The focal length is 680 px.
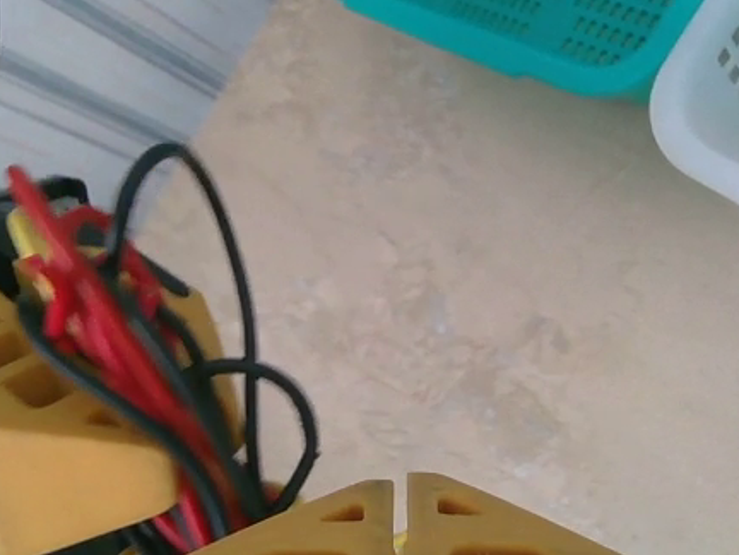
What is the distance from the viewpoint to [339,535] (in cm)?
7.5

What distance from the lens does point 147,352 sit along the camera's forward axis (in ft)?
0.398

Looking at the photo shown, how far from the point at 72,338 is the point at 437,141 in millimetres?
379

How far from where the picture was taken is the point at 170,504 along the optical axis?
131 millimetres

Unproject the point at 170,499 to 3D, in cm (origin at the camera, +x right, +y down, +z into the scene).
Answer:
(-3.8, 4.2, 13.1)

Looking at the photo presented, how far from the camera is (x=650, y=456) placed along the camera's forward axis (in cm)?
34.8

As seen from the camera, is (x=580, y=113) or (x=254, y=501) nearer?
(x=254, y=501)

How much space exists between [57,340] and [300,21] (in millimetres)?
519

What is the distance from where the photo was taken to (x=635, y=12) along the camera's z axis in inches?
15.70

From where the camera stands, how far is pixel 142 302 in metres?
0.123

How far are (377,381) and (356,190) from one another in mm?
143

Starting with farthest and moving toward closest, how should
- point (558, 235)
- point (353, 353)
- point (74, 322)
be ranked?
point (353, 353), point (558, 235), point (74, 322)

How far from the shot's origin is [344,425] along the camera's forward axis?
466 millimetres

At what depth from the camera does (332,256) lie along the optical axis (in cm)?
50.5

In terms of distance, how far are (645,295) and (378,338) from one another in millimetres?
179

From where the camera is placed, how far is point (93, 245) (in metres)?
0.120

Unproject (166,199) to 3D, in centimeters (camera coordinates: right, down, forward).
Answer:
(-19.0, -7.4, 64.1)

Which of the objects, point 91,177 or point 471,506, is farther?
point 91,177

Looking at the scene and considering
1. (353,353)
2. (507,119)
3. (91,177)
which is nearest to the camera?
(507,119)

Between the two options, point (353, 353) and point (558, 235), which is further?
point (353, 353)

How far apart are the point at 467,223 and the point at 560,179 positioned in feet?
0.218

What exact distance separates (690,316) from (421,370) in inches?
6.61

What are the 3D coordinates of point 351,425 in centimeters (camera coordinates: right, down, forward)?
(-1.2, 10.1, 46.3)
